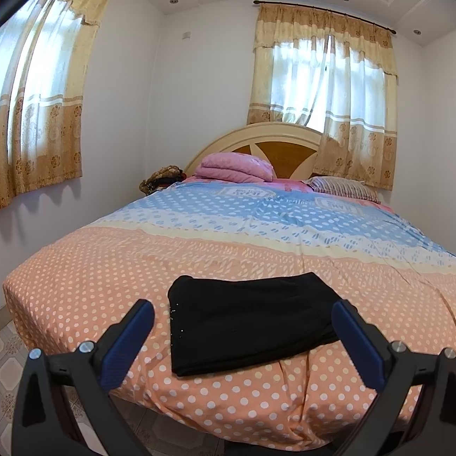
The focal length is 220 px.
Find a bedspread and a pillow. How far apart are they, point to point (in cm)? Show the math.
Bedspread: pixel (182, 214), depth ≈ 80.3 cm
Pillow: pixel (247, 163), depth ≈ 157.8 cm
Gap across the image ≈ 55.4 cm
Depth gap = 157.8 - 80.3 = 77.5 cm
Distance = √(gap across the image² + depth gap²) = √(55.4² + 77.5²) = 95.3 cm
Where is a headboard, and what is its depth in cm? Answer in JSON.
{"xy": [289, 146], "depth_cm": 180.8}
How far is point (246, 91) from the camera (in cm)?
171.3
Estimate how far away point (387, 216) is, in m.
1.134
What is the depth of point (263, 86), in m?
1.635
